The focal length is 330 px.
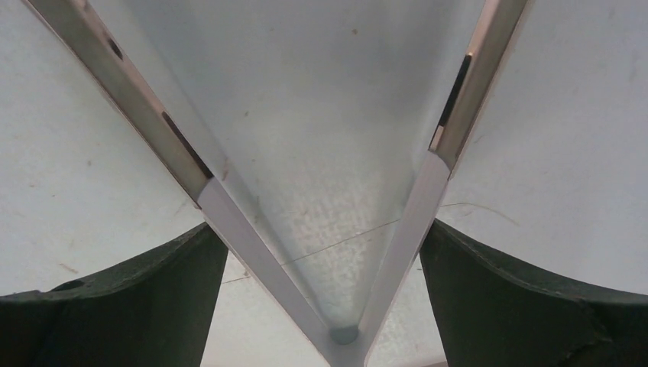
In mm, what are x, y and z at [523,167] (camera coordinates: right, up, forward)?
(87, 7, 145)

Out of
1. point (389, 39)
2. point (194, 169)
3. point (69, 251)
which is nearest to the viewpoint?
point (389, 39)

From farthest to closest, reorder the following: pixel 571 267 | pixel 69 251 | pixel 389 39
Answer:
pixel 571 267 → pixel 69 251 → pixel 389 39

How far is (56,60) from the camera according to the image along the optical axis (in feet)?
0.369

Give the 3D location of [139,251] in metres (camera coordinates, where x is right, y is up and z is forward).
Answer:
(-0.092, -0.033, 0.160)

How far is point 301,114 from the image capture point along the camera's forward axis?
0.418ft

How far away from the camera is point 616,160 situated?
146 mm

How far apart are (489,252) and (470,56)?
70 millimetres

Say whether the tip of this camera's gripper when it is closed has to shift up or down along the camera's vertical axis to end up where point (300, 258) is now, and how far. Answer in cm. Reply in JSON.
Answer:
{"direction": "down", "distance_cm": 2.1}

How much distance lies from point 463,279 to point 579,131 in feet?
0.297

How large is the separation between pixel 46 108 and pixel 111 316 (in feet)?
0.322

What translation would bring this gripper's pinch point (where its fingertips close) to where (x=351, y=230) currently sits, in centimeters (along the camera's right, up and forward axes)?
(1.4, -0.6, 1.0)

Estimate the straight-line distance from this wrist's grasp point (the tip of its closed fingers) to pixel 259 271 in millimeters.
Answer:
46

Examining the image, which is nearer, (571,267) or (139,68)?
(139,68)

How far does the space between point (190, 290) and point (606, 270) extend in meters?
0.218

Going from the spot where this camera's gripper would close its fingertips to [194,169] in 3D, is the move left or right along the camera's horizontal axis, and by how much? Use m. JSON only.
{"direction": "left", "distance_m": 0.053}

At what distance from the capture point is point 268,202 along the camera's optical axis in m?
0.149

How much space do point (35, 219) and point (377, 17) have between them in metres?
0.169

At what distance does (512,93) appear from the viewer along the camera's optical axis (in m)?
0.127

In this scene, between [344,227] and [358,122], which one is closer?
[358,122]

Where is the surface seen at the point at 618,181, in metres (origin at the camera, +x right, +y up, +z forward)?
(0.136, 0.001, 0.152)

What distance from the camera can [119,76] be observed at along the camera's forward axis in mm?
116

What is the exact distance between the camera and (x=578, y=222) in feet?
0.540

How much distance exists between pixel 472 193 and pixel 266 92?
102mm

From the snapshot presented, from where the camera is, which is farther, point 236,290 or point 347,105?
point 236,290

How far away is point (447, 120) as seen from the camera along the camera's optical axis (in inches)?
5.18

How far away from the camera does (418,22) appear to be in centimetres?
11.2
